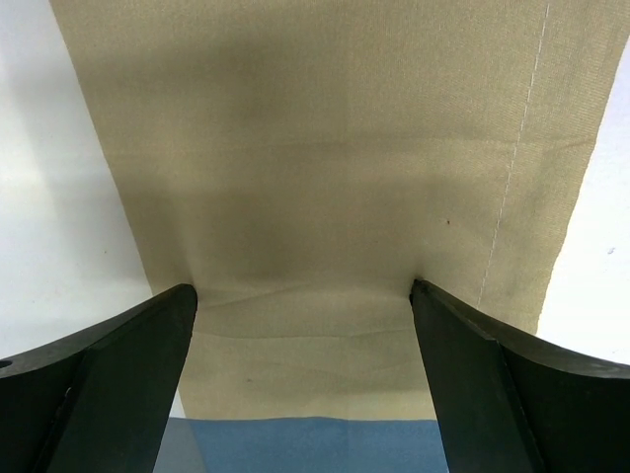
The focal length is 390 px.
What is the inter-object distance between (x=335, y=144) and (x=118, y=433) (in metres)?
0.098

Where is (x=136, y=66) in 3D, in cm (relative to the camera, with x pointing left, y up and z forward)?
(5.3, 5.0, 11.5)

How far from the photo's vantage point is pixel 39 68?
11.6 centimetres

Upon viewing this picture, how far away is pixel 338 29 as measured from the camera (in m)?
0.108

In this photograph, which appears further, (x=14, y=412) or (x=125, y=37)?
(x=125, y=37)

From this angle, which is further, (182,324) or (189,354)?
(189,354)

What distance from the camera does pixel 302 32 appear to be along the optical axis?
0.109m

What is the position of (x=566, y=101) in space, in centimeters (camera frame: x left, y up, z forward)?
(-7.5, 4.0, 11.5)

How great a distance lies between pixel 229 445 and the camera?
20.1 centimetres

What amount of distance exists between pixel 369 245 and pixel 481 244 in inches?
1.57

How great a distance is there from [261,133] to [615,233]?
0.128 metres

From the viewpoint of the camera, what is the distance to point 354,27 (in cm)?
10.7

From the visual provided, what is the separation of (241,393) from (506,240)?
0.432 ft

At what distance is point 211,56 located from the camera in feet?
0.370

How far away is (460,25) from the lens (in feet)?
0.349

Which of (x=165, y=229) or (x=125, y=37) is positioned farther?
(x=165, y=229)

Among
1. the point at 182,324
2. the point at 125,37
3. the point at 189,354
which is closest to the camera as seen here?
the point at 125,37

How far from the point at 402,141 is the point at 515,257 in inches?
2.44

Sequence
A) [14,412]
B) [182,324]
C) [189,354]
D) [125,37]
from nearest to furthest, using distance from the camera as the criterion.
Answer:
1. [14,412]
2. [125,37]
3. [182,324]
4. [189,354]

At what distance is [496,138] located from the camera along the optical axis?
121mm

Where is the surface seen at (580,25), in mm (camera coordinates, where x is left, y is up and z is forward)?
(-72, 58, 106)

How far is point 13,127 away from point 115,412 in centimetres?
9.8

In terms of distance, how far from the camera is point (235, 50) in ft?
0.366
